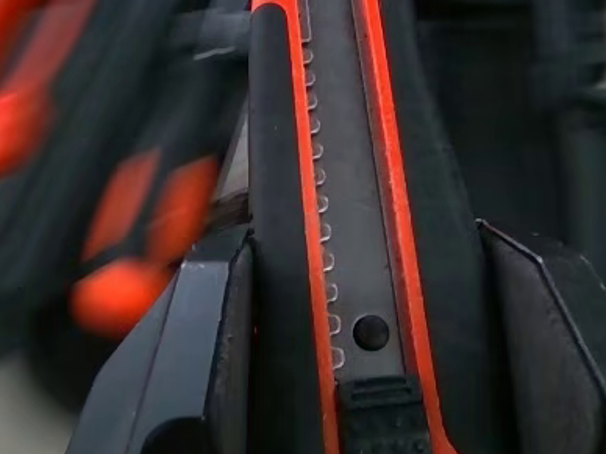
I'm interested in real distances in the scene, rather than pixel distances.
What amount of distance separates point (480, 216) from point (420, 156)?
75 millimetres

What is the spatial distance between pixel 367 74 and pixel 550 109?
0.08m

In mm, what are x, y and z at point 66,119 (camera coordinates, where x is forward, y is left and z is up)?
(179, 68, 31)

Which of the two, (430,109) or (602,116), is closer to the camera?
(430,109)

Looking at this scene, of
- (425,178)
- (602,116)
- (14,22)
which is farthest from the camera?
(14,22)

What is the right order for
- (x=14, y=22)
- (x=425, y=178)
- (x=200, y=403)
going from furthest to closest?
(x=14, y=22) → (x=425, y=178) → (x=200, y=403)

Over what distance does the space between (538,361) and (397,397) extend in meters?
0.02

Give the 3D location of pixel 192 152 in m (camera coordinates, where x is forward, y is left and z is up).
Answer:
(0.170, 0.030, 0.021)

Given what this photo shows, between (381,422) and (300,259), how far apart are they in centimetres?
2.5

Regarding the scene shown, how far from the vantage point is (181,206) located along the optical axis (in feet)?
0.53

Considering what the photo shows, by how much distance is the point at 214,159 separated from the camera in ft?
0.56

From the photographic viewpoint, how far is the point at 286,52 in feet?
0.34

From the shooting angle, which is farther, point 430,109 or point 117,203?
point 117,203

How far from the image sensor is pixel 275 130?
0.10 m

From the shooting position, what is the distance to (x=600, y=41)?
0.17 metres

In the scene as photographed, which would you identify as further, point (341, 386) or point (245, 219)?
point (245, 219)

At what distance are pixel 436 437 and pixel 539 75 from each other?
0.416 feet

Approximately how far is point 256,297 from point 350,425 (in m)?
0.02

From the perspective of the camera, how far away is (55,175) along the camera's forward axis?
0.17m

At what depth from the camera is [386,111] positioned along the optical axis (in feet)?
0.31

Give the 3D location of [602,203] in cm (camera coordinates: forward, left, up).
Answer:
(14.0, -6.9, 0.5)

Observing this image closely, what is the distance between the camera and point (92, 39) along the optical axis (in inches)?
7.74

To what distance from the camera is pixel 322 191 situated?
94 millimetres
